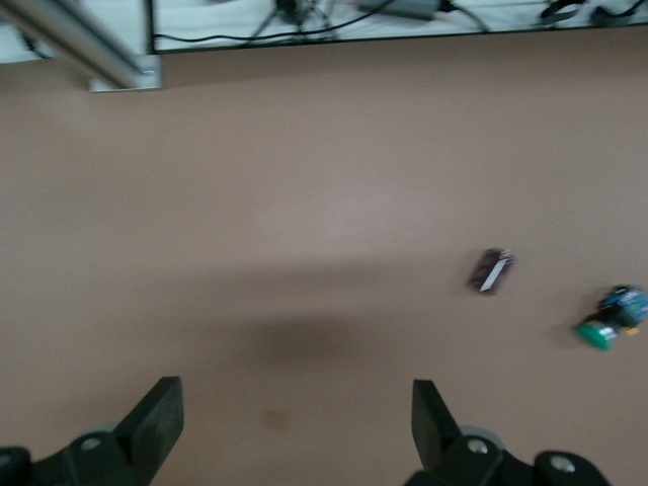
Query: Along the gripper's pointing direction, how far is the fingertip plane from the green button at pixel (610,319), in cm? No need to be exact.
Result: 28
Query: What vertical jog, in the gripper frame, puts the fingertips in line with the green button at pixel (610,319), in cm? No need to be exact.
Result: 6 down
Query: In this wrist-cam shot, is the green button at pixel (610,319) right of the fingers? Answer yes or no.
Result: yes
